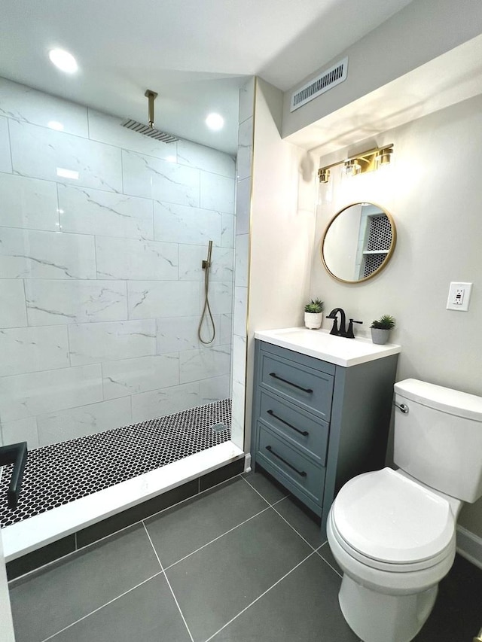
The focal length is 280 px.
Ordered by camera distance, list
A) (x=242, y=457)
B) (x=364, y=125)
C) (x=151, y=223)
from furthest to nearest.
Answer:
1. (x=151, y=223)
2. (x=242, y=457)
3. (x=364, y=125)

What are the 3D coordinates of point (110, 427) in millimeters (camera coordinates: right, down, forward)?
(-1074, 873, 2324)

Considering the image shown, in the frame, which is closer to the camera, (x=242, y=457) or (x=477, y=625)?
(x=477, y=625)

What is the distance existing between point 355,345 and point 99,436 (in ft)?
6.67

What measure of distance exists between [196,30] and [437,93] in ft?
3.77

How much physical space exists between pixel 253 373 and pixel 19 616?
1.48m

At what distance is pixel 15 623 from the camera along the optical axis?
109 centimetres

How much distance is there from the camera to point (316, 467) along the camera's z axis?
4.94 feet

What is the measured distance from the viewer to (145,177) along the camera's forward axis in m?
2.23

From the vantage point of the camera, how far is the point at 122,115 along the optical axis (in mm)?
2055

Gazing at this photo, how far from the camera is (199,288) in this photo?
8.62ft

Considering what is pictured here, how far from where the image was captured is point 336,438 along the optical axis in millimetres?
1397

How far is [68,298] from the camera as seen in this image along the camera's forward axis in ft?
6.70

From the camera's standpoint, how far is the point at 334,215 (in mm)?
1912

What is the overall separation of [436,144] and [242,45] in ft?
3.58

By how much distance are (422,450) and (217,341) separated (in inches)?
74.8

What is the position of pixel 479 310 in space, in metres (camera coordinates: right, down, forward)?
(1.12, -0.05, 1.33)

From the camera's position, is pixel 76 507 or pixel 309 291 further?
pixel 309 291

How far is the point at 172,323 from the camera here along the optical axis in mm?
2529

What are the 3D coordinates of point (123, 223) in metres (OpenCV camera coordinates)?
(-0.91, -0.75, 2.18)

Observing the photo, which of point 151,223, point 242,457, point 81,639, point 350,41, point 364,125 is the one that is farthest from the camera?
point 151,223

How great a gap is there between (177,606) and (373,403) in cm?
127

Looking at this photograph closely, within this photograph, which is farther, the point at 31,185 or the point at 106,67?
the point at 31,185
